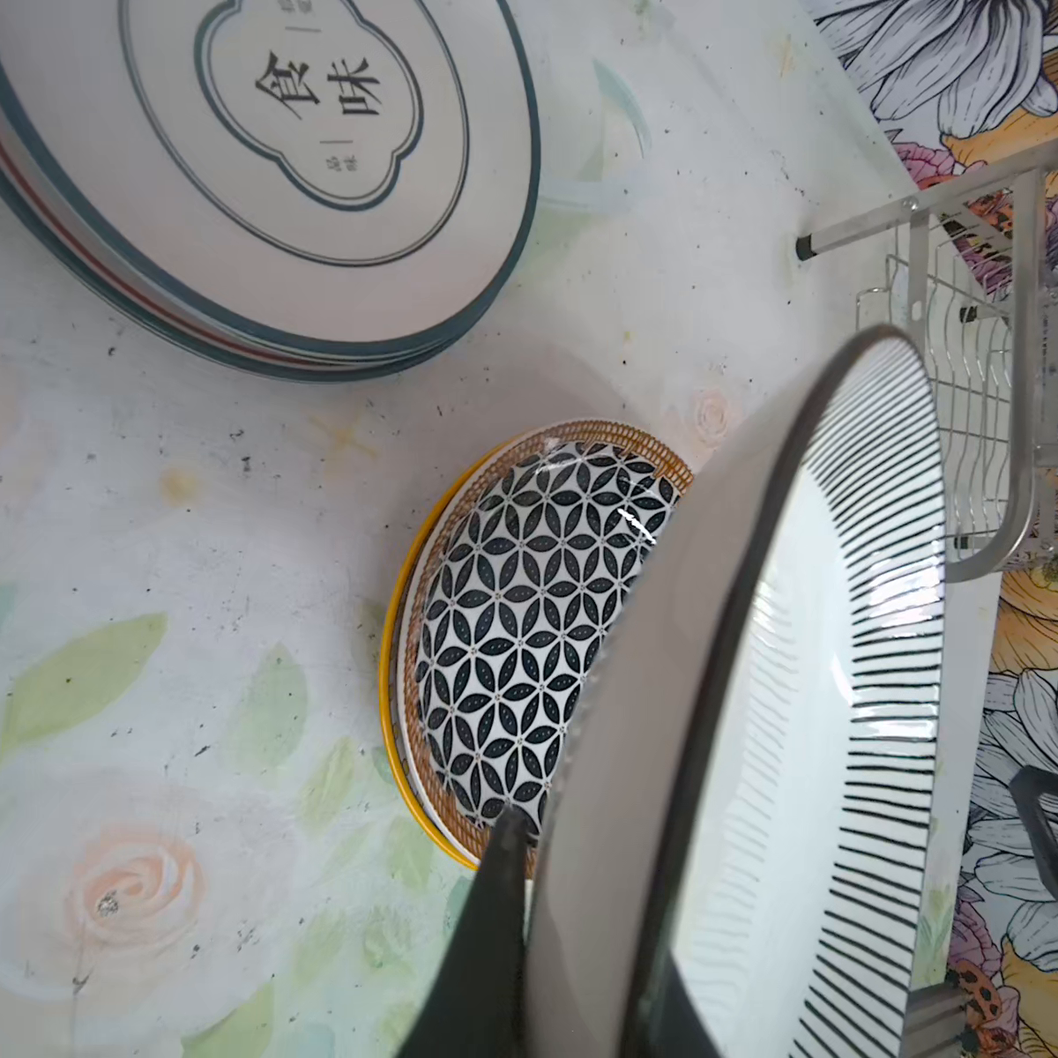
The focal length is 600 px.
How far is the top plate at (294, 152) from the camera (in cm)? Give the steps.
True size ≈ 16.6 cm
Edge pixels: (45, 177), (535, 177)
Size in the image = 535 - 45 = 490 px
Depth = focal length × true size / size in the image = 600 × 16.6 / 490 = 20.3 cm
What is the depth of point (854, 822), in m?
0.194
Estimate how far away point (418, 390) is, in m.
0.278
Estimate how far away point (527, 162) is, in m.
0.253
